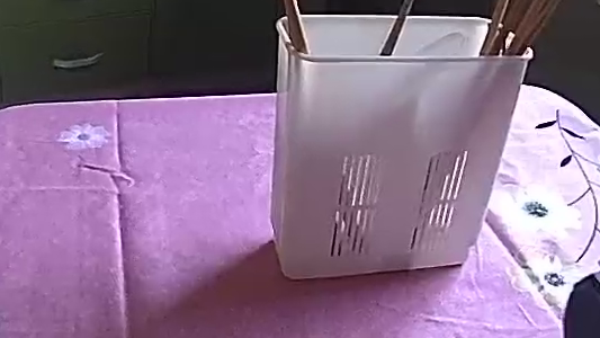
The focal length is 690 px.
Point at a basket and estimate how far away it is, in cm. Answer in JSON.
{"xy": [388, 151], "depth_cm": 39.7}
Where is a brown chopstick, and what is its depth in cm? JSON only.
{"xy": [395, 29], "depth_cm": 42.3}
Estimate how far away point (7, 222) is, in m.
0.464
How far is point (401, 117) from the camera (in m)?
0.388
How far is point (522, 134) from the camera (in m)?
0.633
